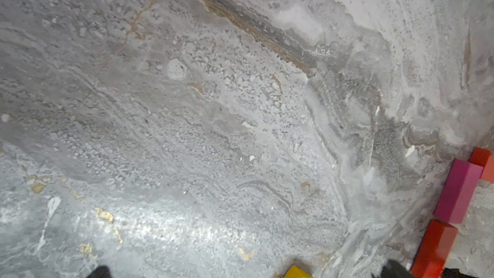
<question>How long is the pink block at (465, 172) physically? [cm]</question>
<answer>6.1 cm</answer>
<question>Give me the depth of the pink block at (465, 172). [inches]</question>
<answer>10.6 in</answer>
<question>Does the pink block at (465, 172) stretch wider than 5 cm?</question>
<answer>no</answer>
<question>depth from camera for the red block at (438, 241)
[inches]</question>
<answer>10.9 in</answer>
